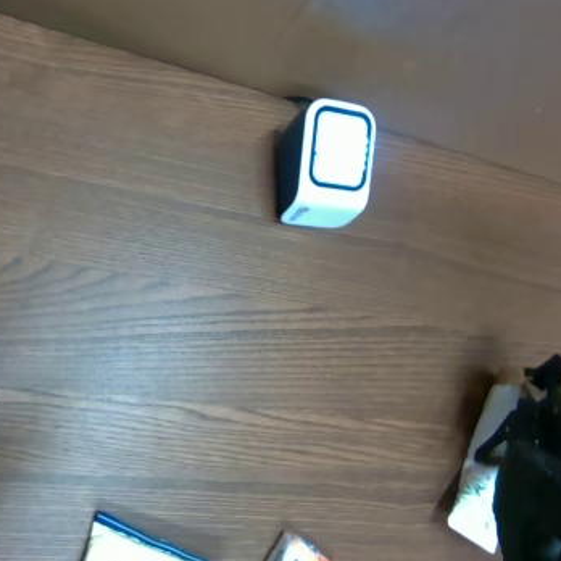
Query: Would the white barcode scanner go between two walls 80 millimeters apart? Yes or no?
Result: No.
